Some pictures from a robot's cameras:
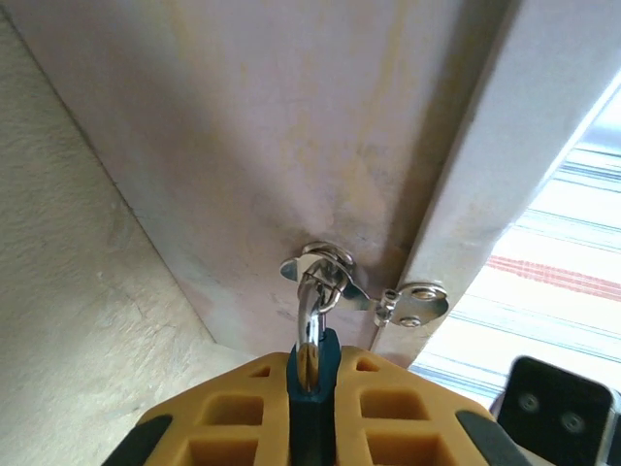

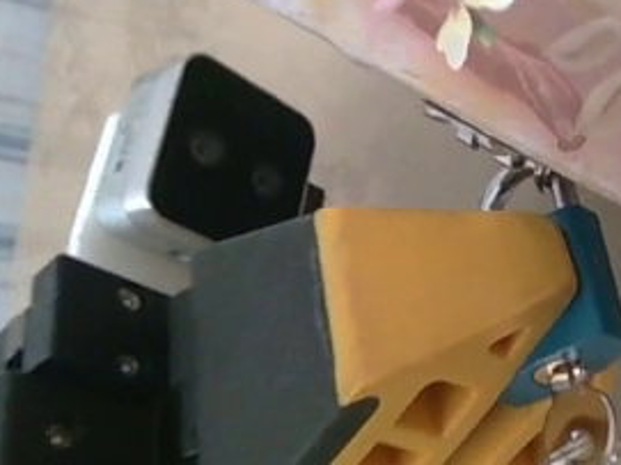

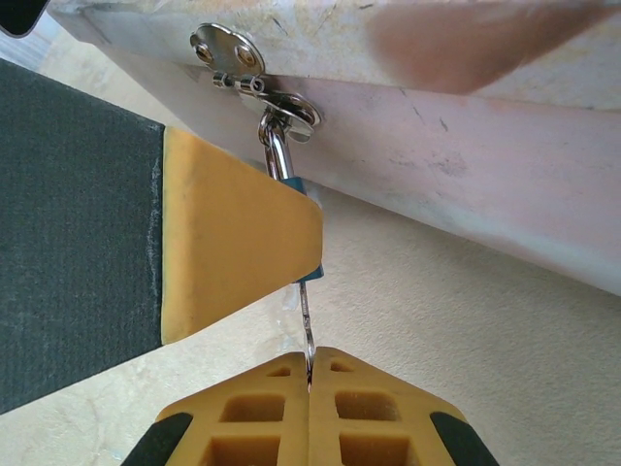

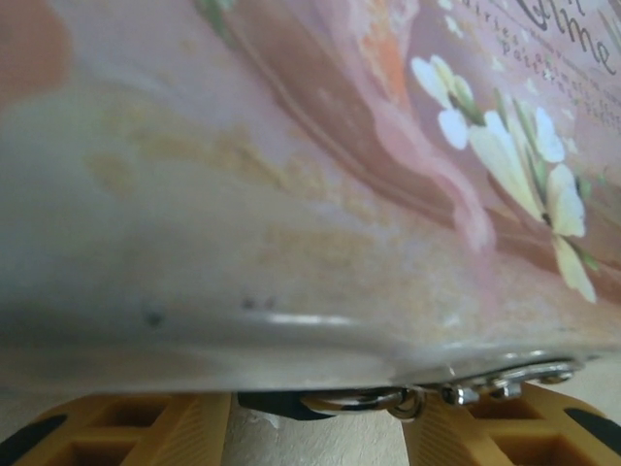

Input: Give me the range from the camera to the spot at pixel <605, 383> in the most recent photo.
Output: Looks like 22.0 cm.
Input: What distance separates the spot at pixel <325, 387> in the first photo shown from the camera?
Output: Roughly 7.3 cm.
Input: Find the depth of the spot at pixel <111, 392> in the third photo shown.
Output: I'd say 21.6 cm.
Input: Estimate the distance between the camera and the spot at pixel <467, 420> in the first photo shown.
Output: Its depth is about 6.0 cm.
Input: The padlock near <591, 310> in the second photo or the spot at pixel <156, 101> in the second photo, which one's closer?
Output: Closer: the padlock near <591, 310> in the second photo
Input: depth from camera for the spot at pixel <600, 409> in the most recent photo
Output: The spot at pixel <600, 409> in the most recent photo sits about 20.8 cm away.
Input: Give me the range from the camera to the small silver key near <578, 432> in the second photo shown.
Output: 13.9 cm, roughly.
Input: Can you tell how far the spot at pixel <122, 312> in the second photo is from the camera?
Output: Depth: 17.5 cm.
